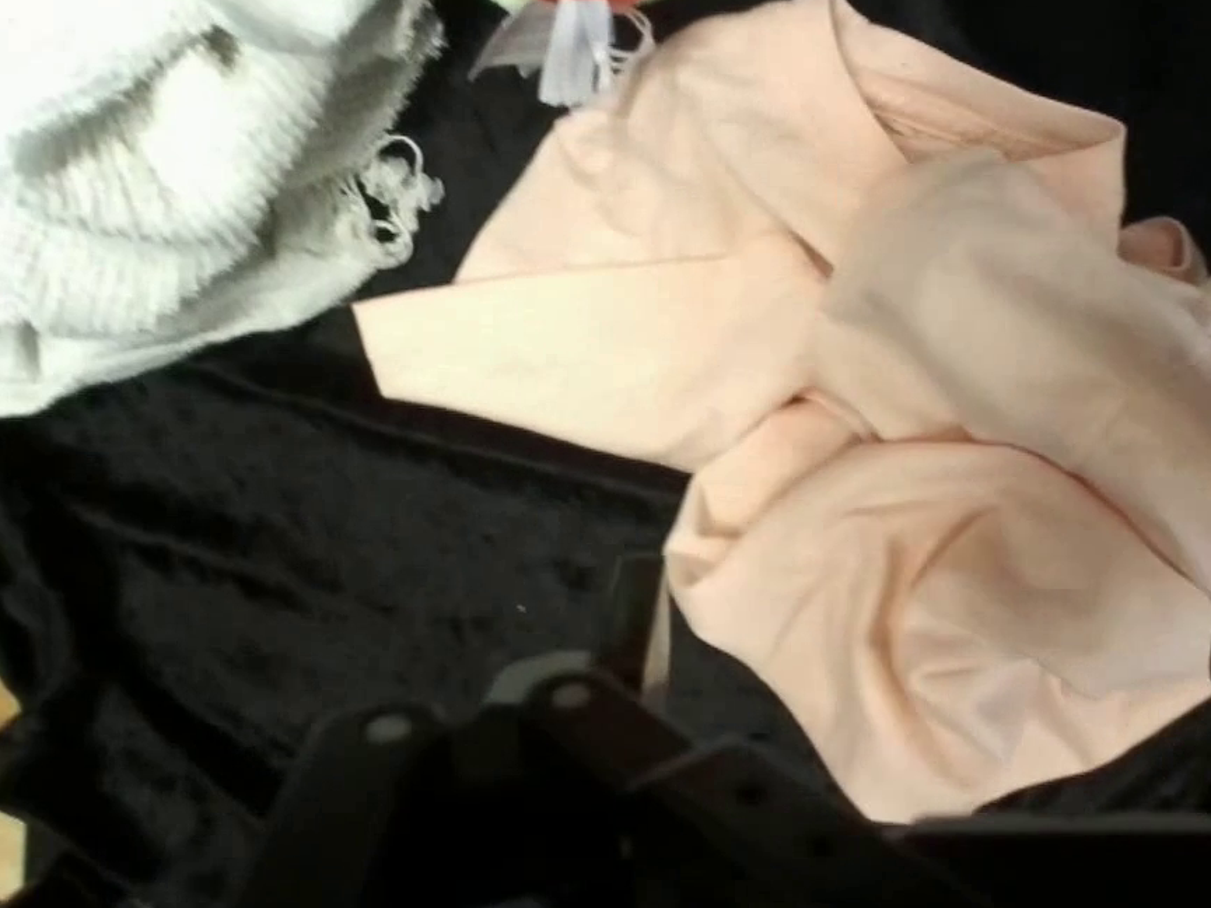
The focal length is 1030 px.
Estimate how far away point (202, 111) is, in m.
0.29
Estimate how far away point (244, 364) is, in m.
0.36
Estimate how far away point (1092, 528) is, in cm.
26.3
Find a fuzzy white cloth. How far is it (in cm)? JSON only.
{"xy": [128, 95], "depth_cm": 28.7}
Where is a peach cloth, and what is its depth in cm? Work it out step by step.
Pixel: (807, 294)
Endpoints: (690, 621), (1120, 129)
Apparent size = √((1120 − 690)² + (621 − 129)²) = 653 px
Actual size ≈ 19.6 cm
Depth = focal length × actual size ÷ apparent size = 1030 × 19.6 ÷ 653 = 30.9 cm
